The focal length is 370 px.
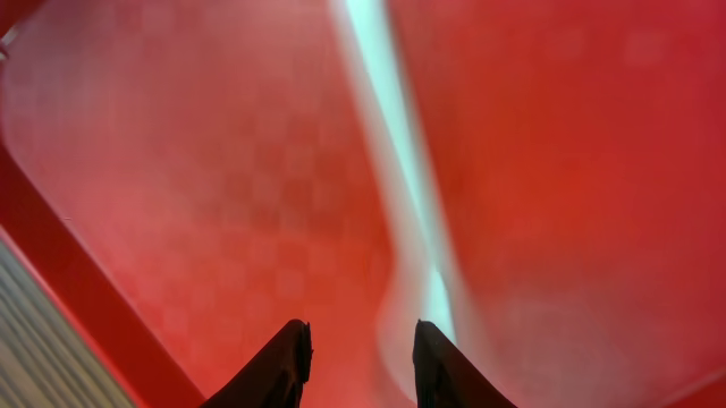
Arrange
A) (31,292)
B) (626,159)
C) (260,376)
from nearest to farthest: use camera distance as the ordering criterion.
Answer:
(260,376) < (626,159) < (31,292)

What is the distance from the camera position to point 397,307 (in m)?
0.14

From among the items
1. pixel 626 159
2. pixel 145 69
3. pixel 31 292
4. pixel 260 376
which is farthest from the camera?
pixel 31 292

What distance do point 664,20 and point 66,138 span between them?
227mm

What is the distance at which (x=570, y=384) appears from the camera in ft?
0.45

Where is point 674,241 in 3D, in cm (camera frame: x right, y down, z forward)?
(10.8, 1.3, 12.5)

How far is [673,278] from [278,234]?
143mm

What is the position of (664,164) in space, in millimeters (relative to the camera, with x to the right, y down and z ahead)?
(102, -13, 122)

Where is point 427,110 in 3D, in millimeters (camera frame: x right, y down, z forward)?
(24, -33, 131)

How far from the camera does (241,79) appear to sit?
14.0 cm

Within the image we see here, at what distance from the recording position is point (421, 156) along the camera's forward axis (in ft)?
0.44

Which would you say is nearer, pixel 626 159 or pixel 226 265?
pixel 626 159

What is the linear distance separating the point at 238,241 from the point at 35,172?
0.10 m

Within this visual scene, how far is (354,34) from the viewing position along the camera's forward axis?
5.17 inches

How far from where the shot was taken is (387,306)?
0.14 m

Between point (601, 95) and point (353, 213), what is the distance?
3.71 inches

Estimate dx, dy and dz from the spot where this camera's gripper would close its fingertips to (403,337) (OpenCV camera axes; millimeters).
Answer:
(17, 18, 49)

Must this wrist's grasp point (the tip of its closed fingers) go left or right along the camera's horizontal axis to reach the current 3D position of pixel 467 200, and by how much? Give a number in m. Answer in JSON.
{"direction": "right", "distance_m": 0.040}

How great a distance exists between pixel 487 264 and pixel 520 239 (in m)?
0.01

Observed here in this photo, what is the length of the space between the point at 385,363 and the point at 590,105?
120 mm

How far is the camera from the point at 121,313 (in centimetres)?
15.8

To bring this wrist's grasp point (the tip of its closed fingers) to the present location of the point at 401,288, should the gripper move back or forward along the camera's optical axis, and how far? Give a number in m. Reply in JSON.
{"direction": "forward", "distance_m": 0.046}

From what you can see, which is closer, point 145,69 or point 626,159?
point 626,159

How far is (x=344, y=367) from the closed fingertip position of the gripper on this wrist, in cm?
6.4

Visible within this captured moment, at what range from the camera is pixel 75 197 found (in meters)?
0.16

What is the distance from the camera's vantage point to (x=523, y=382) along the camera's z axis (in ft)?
0.46

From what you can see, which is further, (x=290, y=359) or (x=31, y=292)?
(x=31, y=292)
